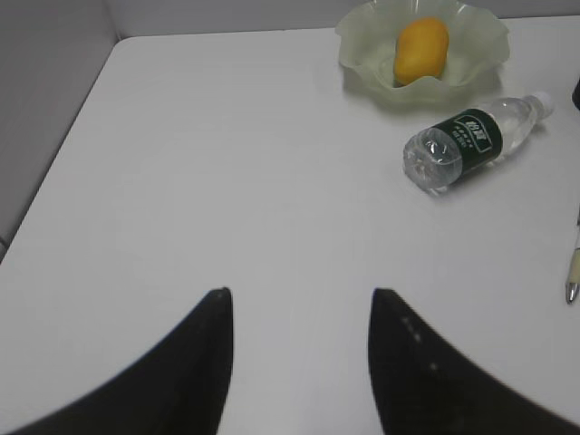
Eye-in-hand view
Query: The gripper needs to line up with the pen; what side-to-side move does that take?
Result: 22.3 cm to the right.
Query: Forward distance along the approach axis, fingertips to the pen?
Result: 21.6 cm.
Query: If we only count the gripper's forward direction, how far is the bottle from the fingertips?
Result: 32.0 cm.
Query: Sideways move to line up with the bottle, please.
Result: 17.8 cm to the right.
